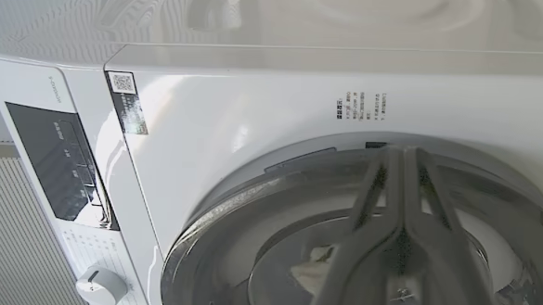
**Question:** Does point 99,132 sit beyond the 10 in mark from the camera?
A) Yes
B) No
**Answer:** A

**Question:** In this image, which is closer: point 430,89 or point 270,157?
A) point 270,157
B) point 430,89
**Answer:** B

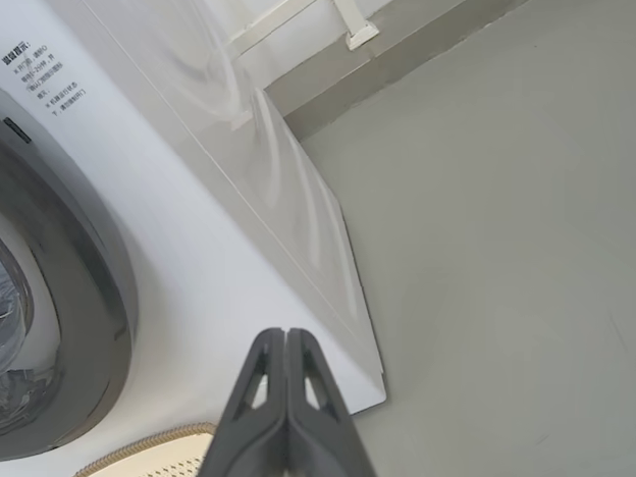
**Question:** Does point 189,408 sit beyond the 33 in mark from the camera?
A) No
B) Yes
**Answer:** A

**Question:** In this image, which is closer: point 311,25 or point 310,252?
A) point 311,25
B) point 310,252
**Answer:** B

